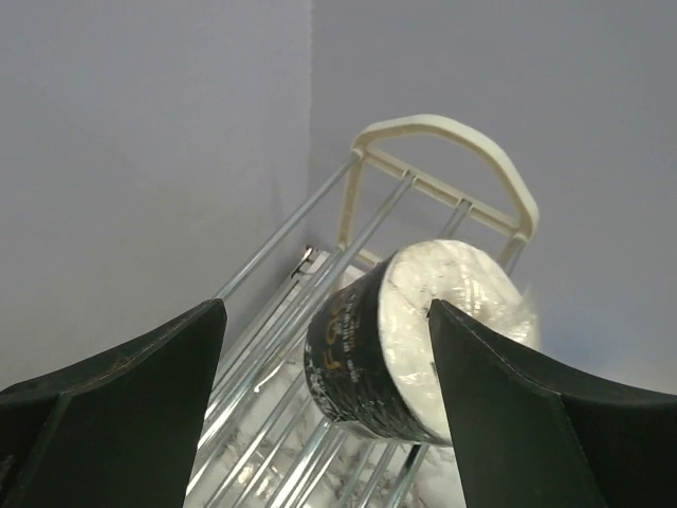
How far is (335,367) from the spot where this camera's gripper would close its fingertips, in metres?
0.077

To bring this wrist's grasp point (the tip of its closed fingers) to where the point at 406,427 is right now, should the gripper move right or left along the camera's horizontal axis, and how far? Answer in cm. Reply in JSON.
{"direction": "right", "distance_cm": 3.5}

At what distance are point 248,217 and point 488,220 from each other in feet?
0.971

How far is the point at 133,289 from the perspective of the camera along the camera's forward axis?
391 millimetres

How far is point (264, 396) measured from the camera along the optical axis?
0.612 meters

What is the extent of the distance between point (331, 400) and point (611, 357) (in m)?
0.535

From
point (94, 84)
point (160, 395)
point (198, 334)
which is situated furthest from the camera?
point (94, 84)

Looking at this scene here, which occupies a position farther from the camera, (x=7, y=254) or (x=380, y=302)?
(x=7, y=254)

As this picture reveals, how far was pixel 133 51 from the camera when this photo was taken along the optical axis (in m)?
0.275

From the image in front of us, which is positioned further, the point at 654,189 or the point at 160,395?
the point at 654,189

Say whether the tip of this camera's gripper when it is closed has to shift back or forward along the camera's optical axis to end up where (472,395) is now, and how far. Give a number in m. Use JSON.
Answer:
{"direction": "back", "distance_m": 0.044}

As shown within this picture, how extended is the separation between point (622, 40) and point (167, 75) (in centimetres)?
35.8

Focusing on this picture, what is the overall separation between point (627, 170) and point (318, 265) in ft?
1.608

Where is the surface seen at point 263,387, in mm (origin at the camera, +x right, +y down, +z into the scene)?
(-116, 193, 619)

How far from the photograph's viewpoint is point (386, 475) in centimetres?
57.1

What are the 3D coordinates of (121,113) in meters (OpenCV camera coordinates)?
(-0.155, -0.102, 0.289)

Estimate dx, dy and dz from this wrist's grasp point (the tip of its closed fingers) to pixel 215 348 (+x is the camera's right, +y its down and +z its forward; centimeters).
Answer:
(-3.8, 1.3, -0.5)

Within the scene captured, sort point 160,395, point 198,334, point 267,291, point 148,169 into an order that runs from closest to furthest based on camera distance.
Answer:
point 160,395, point 198,334, point 148,169, point 267,291

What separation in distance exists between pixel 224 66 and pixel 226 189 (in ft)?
0.444

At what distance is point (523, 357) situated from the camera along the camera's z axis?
9.2 cm

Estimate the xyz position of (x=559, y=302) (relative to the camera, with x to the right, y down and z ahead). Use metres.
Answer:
(0.301, 0.059, 0.568)

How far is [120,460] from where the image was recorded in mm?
82

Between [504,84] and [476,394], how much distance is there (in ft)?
1.245

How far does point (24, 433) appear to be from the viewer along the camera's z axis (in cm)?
5.8

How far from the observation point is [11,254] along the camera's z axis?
26.4cm

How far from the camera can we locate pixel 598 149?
39.8 cm

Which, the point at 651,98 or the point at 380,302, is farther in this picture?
the point at 651,98
